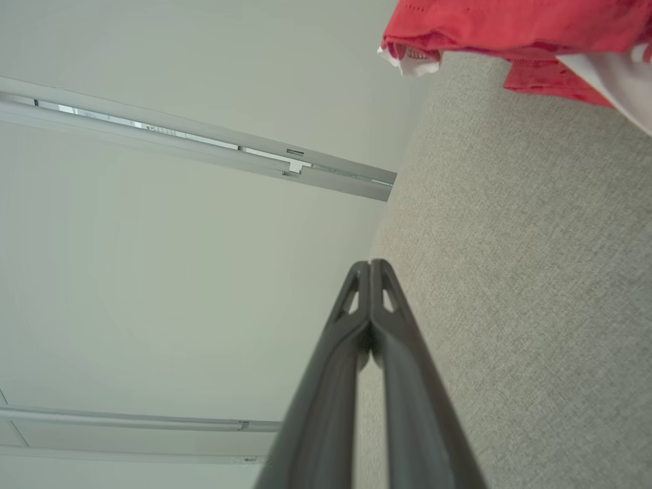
Question: Check: the surface at (149, 348) nearer than 50 centimeters to camera?
Answer: No

Question: Looking at this photo, what's the depth of the surface at (41, 392) (cm)?
Answer: About 107.5 centimeters.

Question: the surface at (9, 163) further than 100 centimeters from cam
Answer: No

Question: What's the 3D distance the surface at (149, 348) to the surface at (137, 241) (cm)?
Answer: Best guess: 36.4 centimeters.

